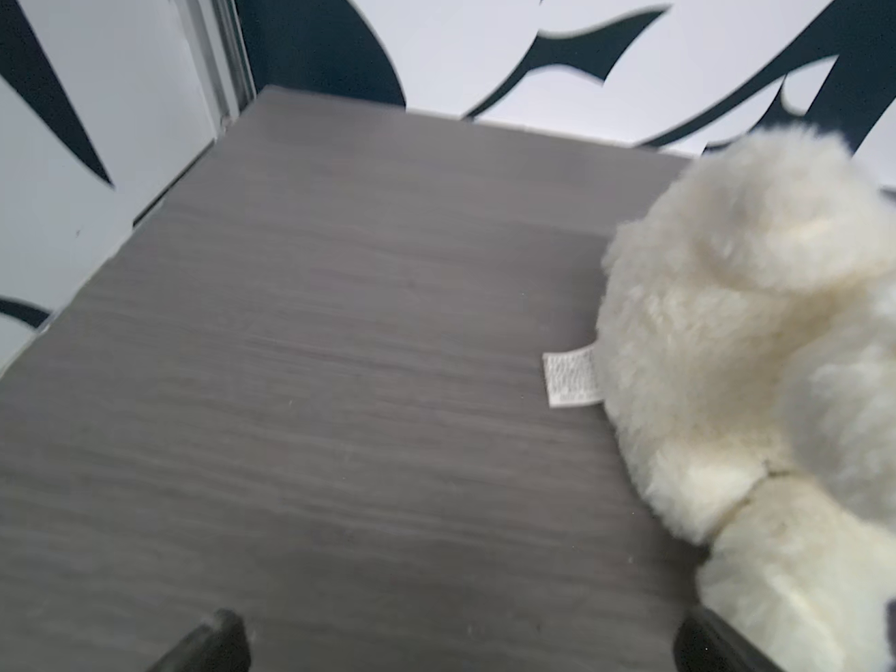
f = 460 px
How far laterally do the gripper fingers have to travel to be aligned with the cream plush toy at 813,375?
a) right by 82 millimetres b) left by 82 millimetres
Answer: a
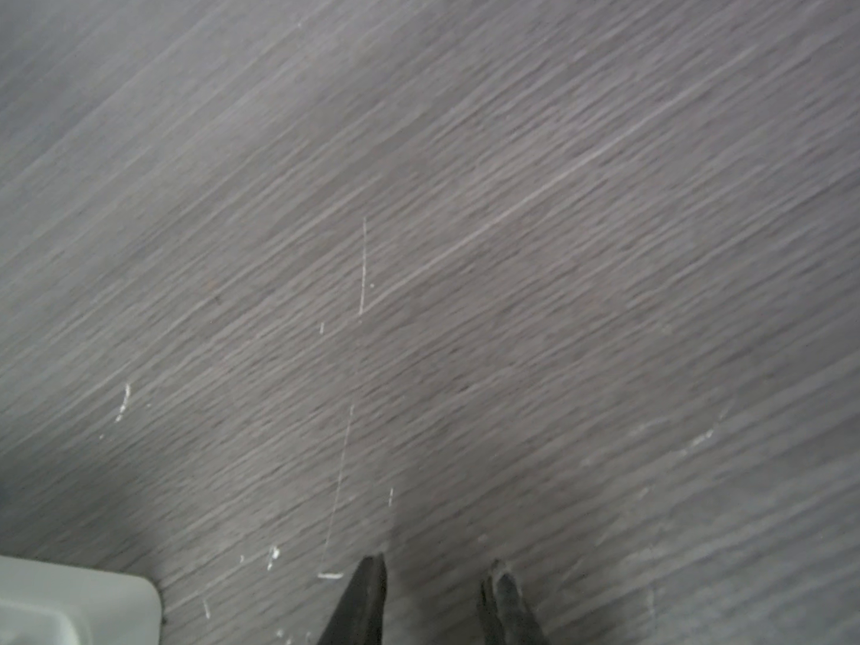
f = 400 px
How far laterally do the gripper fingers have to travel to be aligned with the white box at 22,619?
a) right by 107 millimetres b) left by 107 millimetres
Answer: b
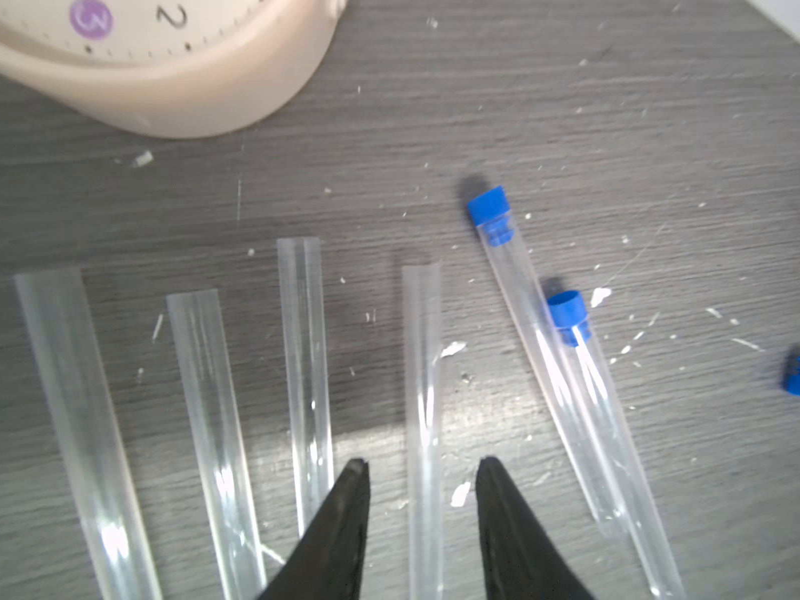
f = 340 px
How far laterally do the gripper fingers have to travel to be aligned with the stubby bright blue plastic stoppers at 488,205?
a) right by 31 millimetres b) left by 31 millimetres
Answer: a
